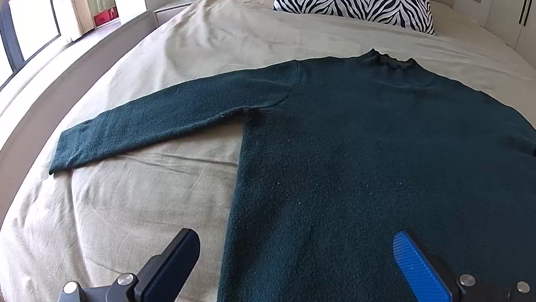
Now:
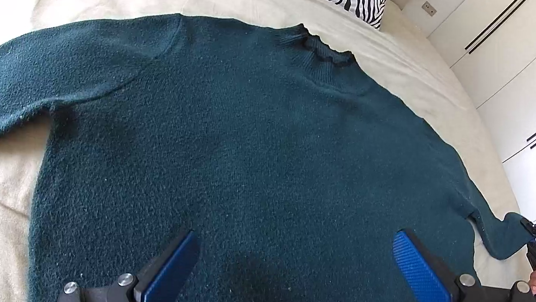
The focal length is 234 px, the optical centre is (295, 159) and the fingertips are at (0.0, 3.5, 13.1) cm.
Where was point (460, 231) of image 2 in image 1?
[527, 163]
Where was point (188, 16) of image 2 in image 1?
[300, 60]
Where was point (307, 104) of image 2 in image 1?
[392, 97]
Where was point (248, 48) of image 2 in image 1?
[345, 72]
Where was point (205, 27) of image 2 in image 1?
[314, 65]
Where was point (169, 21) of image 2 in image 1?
[290, 65]
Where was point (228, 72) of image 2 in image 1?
[339, 87]
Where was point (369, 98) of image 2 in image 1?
[434, 85]
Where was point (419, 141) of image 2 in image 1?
[480, 106]
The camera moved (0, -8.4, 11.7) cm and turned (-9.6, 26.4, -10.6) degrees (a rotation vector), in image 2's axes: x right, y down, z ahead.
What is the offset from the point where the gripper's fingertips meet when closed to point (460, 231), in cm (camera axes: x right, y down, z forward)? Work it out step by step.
In image 1: (527, 163)
Lens distortion: too large to triangulate
Depth by eye ≈ 24.5 cm
Right of the camera ≈ 22.1 cm
Down from the camera ≈ 9.6 cm
Offset = (right, down, depth) − fingertips = (22.1, 9.6, 24.5) − (0.0, 3.5, 13.1) = (22.1, 6.1, 11.4) cm
Between the fingers? no
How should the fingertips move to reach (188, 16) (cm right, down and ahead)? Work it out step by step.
In image 1: (300, 60)
Lens distortion: too large to triangulate
Depth by eye ≈ 19.4 cm
Right of the camera ≈ -11.3 cm
Down from the camera ≈ -15.1 cm
Offset = (right, down, depth) − fingertips = (-11.3, -15.1, 19.4) − (0.0, 3.5, 13.1) = (-11.3, -18.6, 6.3) cm
Between the fingers? no
